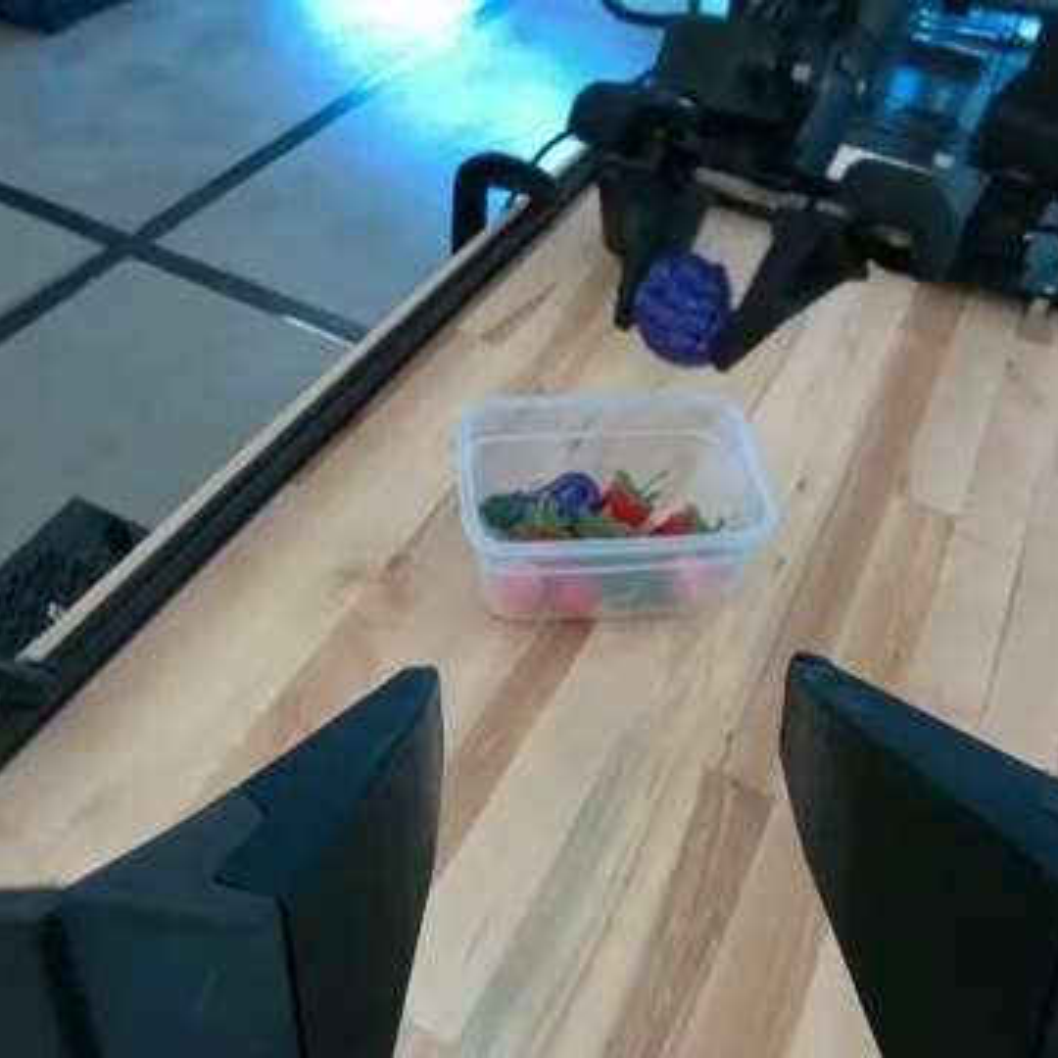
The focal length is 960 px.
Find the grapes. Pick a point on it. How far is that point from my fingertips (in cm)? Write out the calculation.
Where the fingertips would meet: pixel (606, 705), depth ≈ 11.0 cm
Grapes: pixel (680, 304), depth ≈ 44.0 cm
Forward = object depth - fingertip depth = 44.0 - 11.0 = 33.0 cm
Right of the fingertips ≈ 6.5 cm
Down from the fingertips ≈ -12.7 cm
Total distance = sqrt(forward^2 + right^2 + down^2) = sqrt(33.0^2 + 6.5^2 + (-12.7)^2) = 36.0 cm
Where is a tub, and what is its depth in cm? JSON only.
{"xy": [615, 504], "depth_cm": 59.8}
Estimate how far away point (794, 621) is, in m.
0.584
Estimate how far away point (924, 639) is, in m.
0.581
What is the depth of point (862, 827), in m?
0.084
